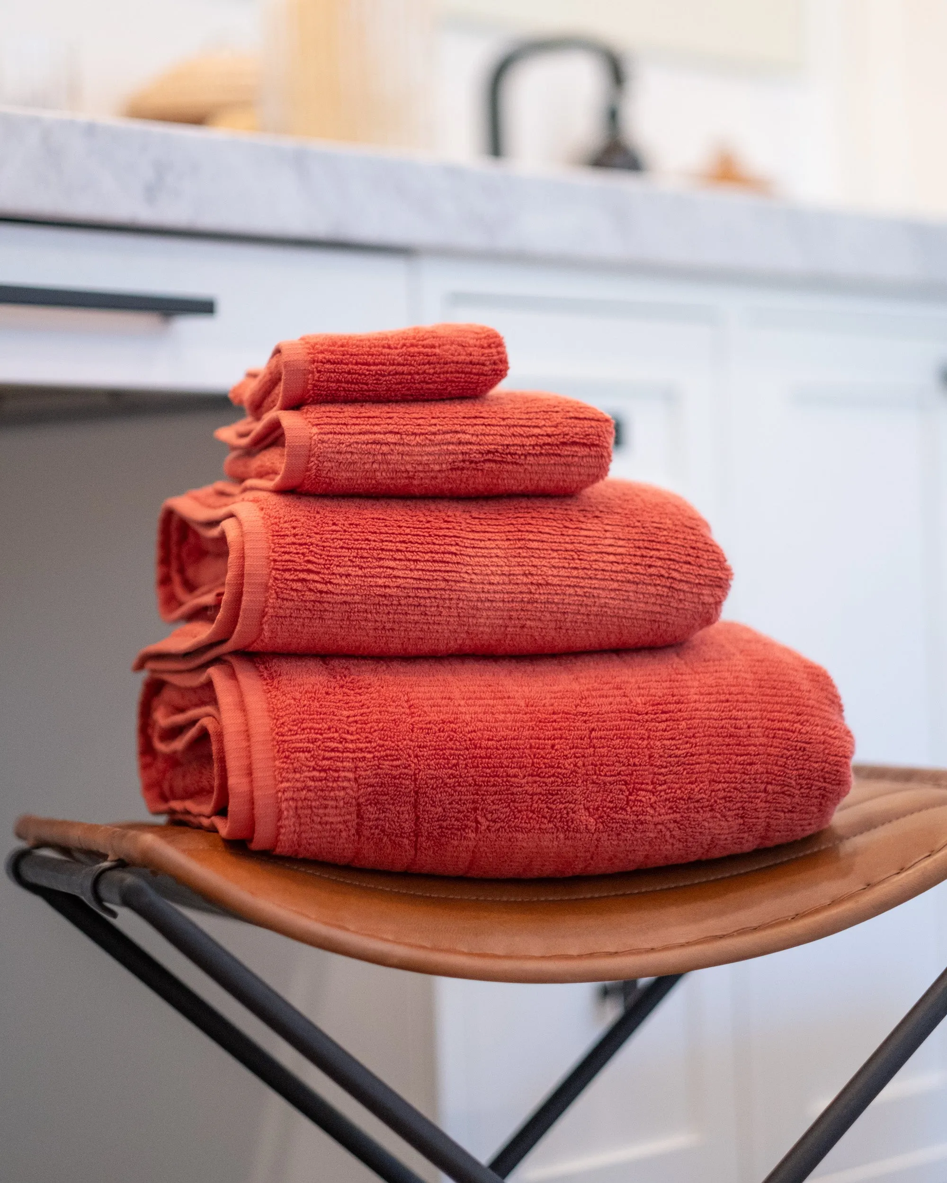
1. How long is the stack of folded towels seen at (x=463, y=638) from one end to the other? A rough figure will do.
0.38m.
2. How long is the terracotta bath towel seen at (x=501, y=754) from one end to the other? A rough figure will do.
0.36m.
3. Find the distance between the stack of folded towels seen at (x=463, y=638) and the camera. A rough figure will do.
1.04m.
